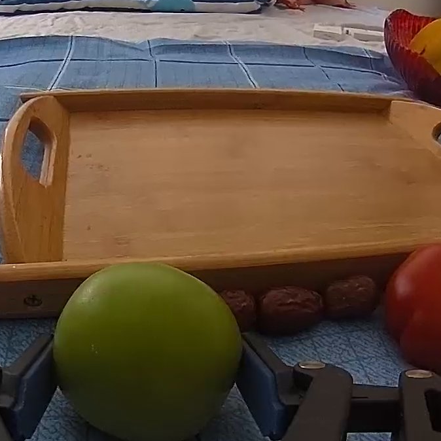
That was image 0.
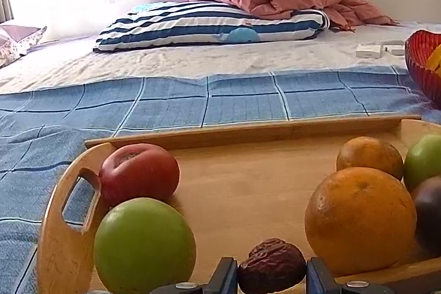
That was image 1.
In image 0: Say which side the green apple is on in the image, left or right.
left

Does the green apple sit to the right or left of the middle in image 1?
left

